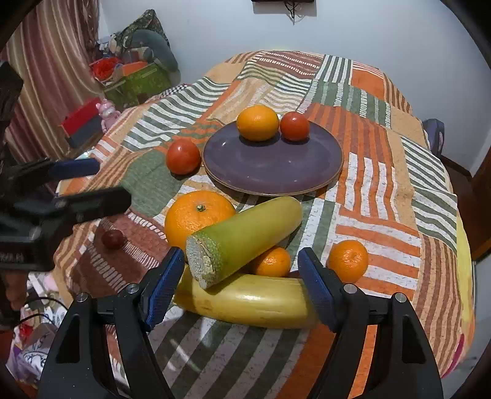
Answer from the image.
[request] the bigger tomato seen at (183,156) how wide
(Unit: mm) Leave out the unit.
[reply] 48
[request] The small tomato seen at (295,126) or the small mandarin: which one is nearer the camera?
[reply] small mandarin
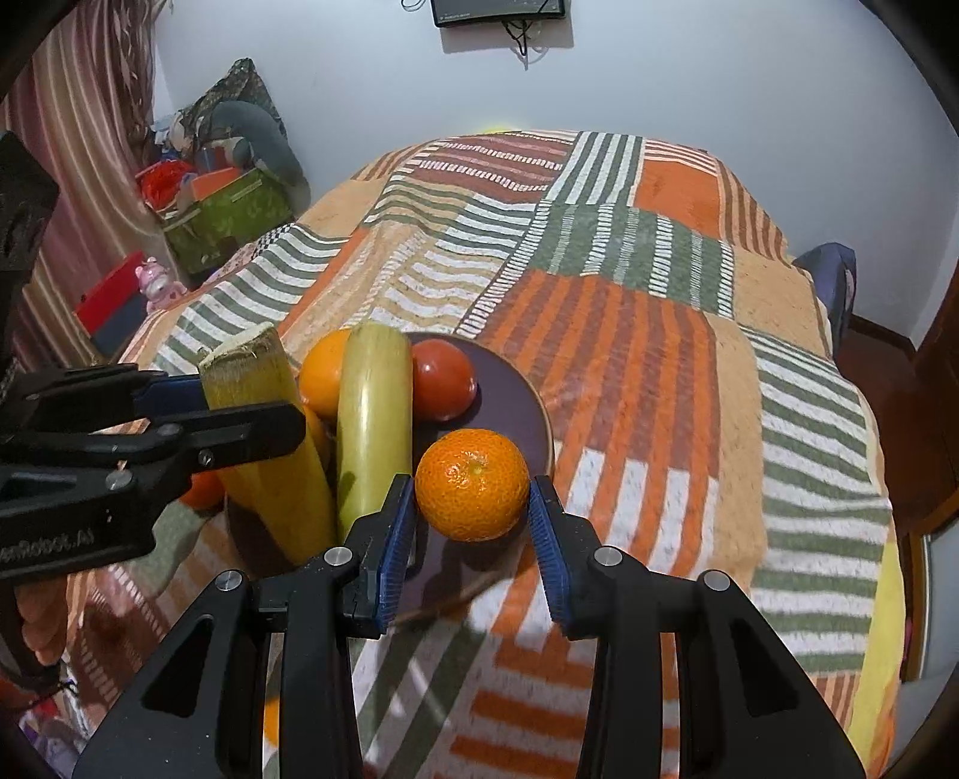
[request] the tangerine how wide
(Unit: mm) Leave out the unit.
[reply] 36
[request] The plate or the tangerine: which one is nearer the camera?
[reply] tangerine
